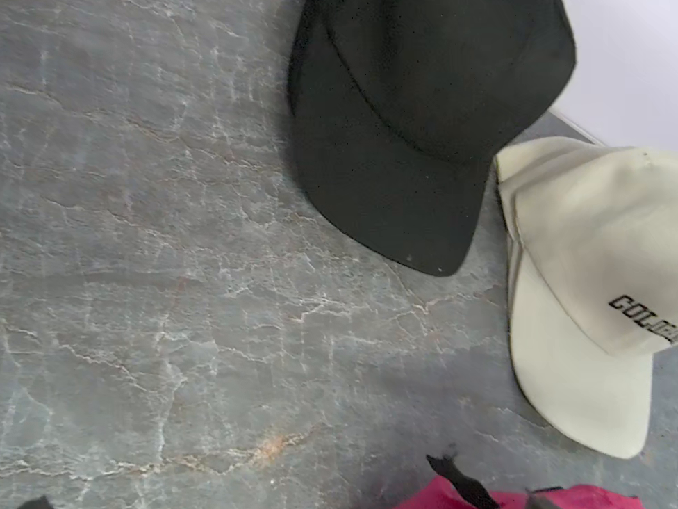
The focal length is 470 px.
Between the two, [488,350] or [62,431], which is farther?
[488,350]

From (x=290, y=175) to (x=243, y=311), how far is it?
0.313 feet

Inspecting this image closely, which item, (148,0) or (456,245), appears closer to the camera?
(148,0)

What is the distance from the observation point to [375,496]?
0.958 feet

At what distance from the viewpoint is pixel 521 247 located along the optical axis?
41.6 cm

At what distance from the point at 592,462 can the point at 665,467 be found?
111 millimetres

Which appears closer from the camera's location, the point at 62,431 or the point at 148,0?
the point at 62,431

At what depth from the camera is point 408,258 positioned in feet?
1.054

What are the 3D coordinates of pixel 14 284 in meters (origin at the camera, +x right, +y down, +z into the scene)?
(-0.156, 0.014, 0.206)

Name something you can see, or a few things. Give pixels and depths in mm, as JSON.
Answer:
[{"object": "cream cap", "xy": [612, 284], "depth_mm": 388}]

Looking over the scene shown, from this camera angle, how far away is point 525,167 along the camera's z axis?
43.4cm

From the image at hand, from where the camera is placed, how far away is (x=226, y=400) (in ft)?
0.827

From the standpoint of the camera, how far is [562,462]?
400mm

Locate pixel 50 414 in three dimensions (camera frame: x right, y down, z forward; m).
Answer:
(-0.135, 0.070, 0.202)

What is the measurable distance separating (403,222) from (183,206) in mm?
145

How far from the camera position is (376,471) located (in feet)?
0.975

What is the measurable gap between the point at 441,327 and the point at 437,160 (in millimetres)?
114

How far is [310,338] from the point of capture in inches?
11.55
